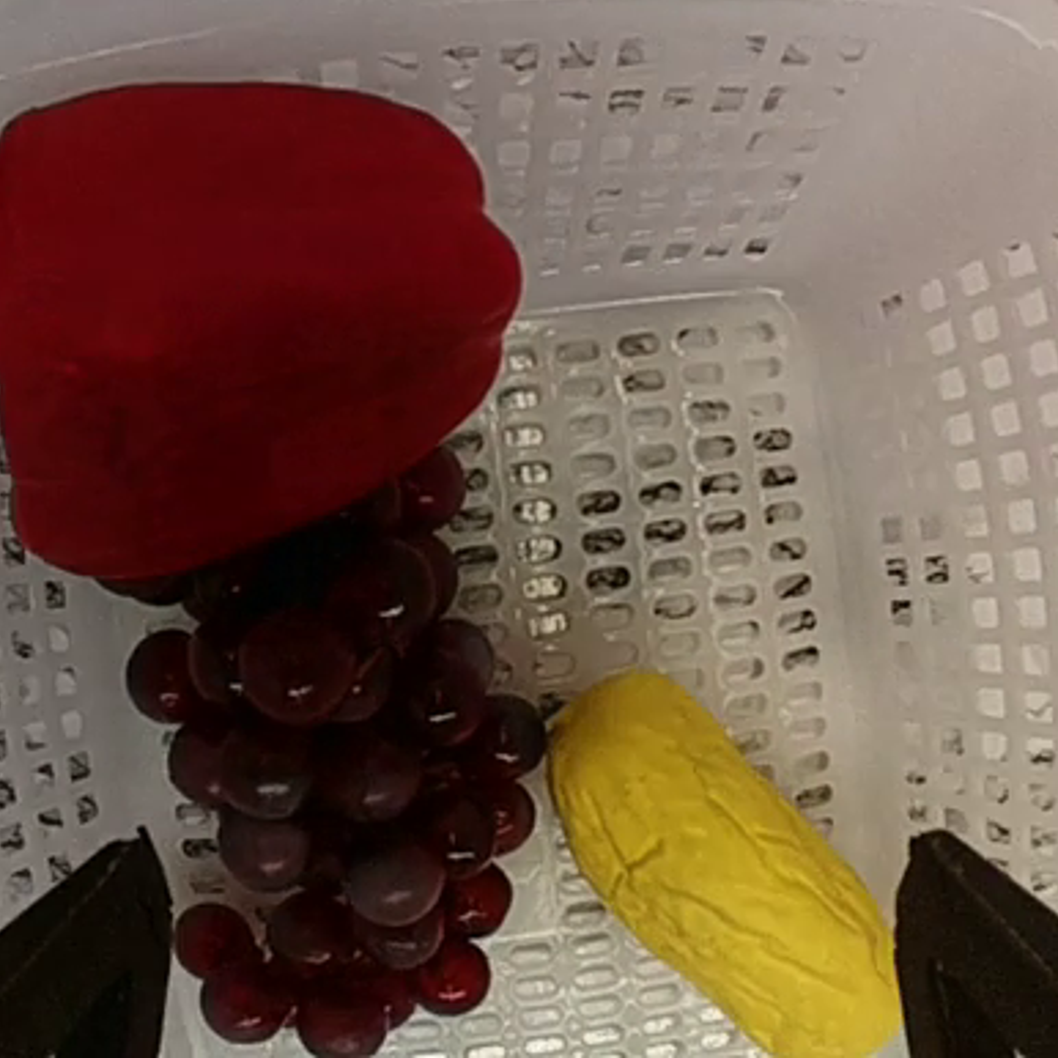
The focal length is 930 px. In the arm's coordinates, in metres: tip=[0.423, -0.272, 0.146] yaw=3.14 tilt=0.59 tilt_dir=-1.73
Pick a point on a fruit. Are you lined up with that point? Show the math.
Fruit: at (697, 851)
Spot straight below the gripper: (487, 739)
Offset right in the picture: about 0.040 m
Offset up in the picture: about -0.023 m
Picture right, in the arm's axes = (cos(yaw), sin(yaw)) = (cos(3.14), sin(3.14)) = (-1.000, 0.002)
Picture up, in the arm's axes = (-sin(yaw), cos(yaw)) = (-0.002, -1.000)
Move = offset right * picture right + offset up * picture up = 0.040 * (-1.000, 0.002) + (-0.023) * (-0.002, -1.000) = (-0.040, 0.023) m
New position = tip + move = (0.423, -0.272) + (-0.040, 0.023) = (0.383, -0.249) m
Length of the move = sqrt((-0.040)^2 + 0.023^2) = 0.046 m
Lined up (within 0.02 m)? 0.046 >= 0.02, so no
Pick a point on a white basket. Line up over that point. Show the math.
White basket: at (848, 439)
Spot straight below the gripper: (487, 739)
Offset right in the picture: about 0.091 m
Offset up in the picture: about 0.065 m
Picture right, in the arm's axes = (cos(yaw), sin(yaw)) = (cos(3.14), sin(3.14)) = (-1.000, 0.002)
Picture up, in the arm's axes = (-sin(yaw), cos(yaw)) = (-0.002, -1.000)
Move = offset right * picture right + offset up * picture up = 0.091 * (-1.000, 0.002) + 0.065 * (-0.002, -1.000) = (-0.091, -0.065) m
New position = tip + move = (0.423, -0.272) + (-0.091, -0.065) = (0.332, -0.337) m
Length of the move = sqrt((-0.091)^2 + (-0.065)^2) = 0.112 m
Lined up already (within 0.02 m)? 0.112 >= 0.02, so no
